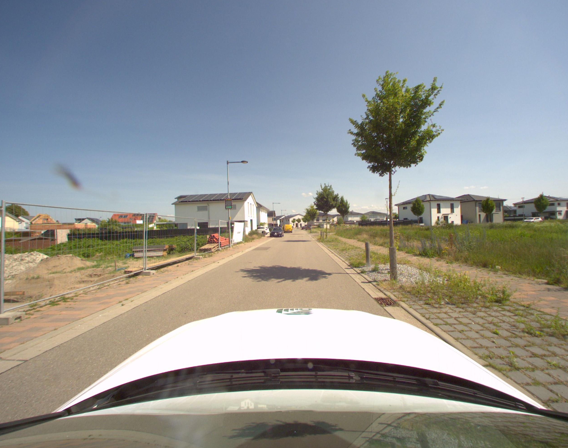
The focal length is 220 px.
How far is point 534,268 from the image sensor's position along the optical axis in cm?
517

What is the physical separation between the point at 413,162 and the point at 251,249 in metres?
11.5

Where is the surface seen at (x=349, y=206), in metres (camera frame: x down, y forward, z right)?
(-2.79, 34.65, 10.55)

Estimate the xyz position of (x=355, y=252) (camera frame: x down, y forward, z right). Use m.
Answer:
(1.50, 11.46, 3.80)

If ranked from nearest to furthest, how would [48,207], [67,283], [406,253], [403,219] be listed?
[48,207] → [406,253] → [67,283] → [403,219]

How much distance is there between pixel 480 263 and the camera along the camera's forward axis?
6.54 m

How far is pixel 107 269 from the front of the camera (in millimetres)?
18311

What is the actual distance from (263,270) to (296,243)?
492 inches

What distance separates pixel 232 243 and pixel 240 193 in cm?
1974

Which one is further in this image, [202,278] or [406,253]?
[406,253]

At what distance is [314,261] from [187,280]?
199 inches

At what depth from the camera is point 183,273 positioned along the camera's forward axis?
24.1 ft

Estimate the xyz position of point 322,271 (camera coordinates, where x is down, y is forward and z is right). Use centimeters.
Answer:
(157, 725, 129)

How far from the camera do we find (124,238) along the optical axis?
30621 mm

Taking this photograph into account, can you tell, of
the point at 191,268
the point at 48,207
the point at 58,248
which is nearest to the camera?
the point at 48,207

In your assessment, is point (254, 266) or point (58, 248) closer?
point (254, 266)

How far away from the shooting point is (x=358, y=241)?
721 inches

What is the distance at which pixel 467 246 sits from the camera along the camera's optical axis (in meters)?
7.90

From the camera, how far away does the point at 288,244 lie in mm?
18538

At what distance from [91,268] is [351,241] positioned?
22055mm

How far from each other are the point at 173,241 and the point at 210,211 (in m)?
7.20

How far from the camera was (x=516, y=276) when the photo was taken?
5154 millimetres

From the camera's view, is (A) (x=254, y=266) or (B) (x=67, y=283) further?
(B) (x=67, y=283)
